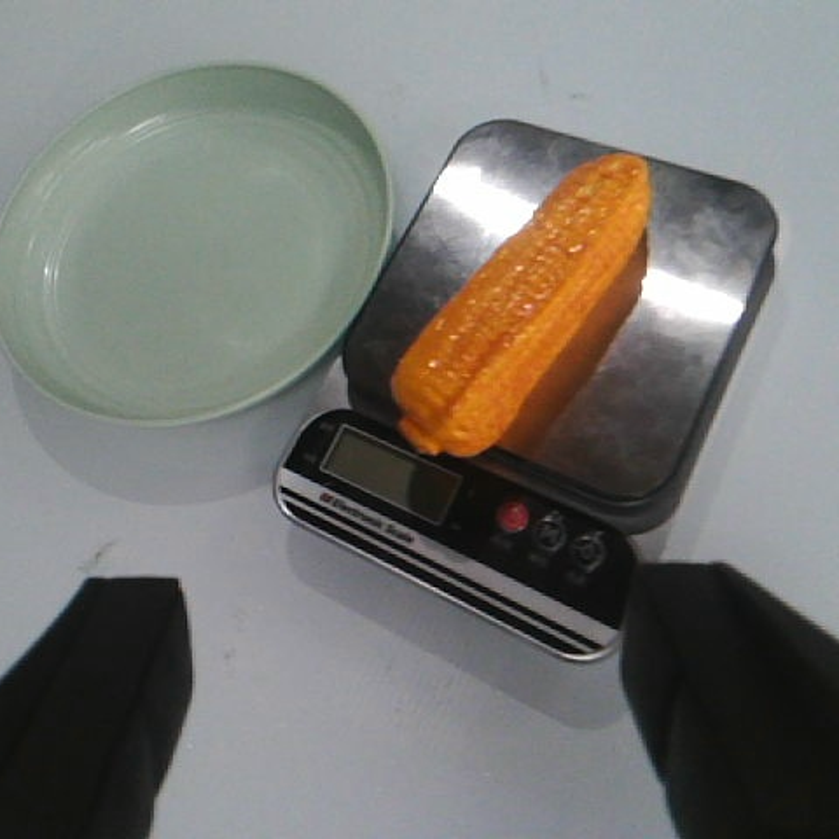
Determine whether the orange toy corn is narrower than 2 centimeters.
no

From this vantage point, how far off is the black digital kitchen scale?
31 centimeters

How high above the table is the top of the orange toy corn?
8 centimeters

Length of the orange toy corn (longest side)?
13 centimeters

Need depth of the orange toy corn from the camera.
29 centimeters

